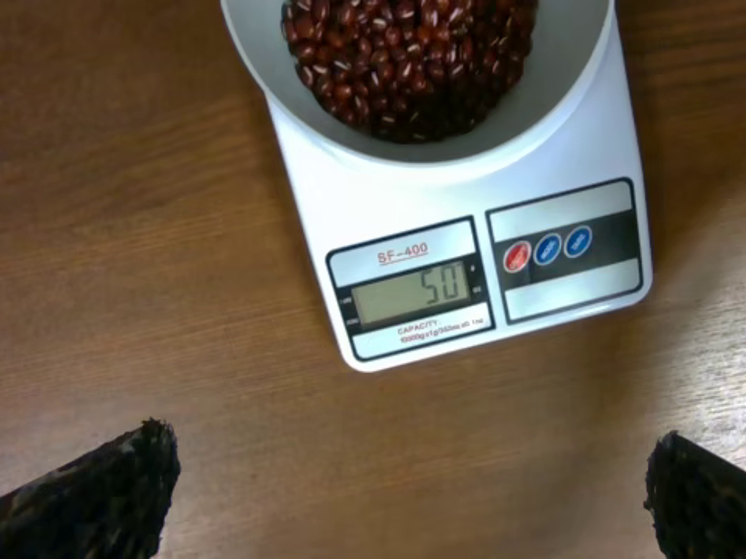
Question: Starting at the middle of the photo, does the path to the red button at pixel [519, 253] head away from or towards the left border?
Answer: away from

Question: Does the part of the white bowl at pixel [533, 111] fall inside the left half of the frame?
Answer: no

